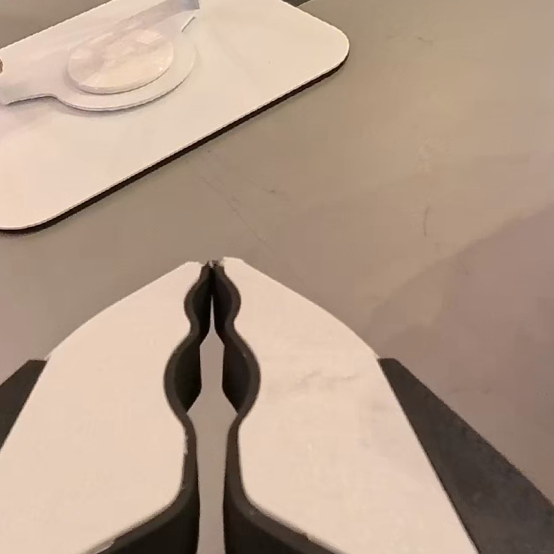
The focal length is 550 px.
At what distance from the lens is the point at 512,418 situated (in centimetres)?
18.7

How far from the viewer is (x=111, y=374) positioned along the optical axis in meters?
0.088

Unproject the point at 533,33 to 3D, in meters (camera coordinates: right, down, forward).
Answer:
(0.136, -0.130, 0.331)

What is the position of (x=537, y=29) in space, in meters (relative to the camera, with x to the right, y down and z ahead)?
(0.139, -0.133, 0.334)

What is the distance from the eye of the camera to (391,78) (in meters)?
0.312

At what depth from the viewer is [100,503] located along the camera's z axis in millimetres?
66

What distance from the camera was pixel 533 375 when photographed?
19.7 cm

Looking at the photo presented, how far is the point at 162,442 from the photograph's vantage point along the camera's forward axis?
7.6 centimetres

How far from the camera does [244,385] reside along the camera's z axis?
3.73 inches

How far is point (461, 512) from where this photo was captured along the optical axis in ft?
0.232
